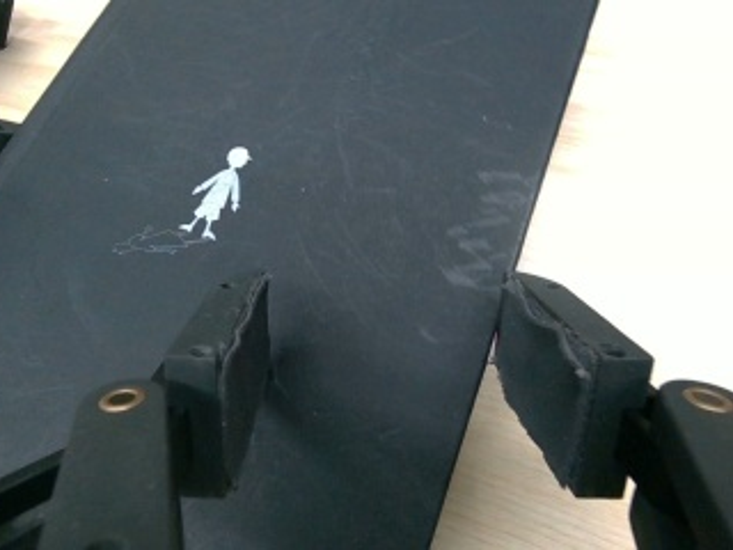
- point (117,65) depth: 15.4cm
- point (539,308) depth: 8.6cm
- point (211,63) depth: 14.9cm
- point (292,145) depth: 12.9cm
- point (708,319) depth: 14.2cm
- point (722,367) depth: 13.7cm
